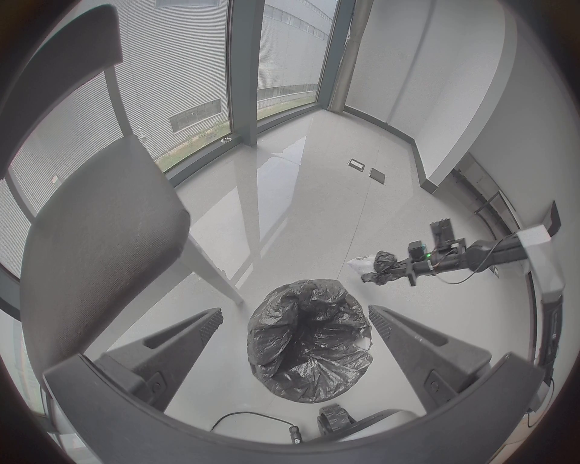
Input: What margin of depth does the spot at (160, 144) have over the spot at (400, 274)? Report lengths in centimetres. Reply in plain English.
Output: Roughly 19.4 cm.
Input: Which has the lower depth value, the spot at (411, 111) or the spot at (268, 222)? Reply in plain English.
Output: Pretty sure it's the spot at (268, 222).
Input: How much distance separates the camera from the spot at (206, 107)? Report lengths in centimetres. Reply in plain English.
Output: Somewhere near 65.3 cm.
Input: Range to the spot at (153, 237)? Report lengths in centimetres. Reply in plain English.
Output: Around 10.1 cm.
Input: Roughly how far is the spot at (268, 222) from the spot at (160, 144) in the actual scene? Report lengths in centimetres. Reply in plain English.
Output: ~66.6 cm
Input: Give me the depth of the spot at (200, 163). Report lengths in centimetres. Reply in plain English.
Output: Looks like 75.5 cm.
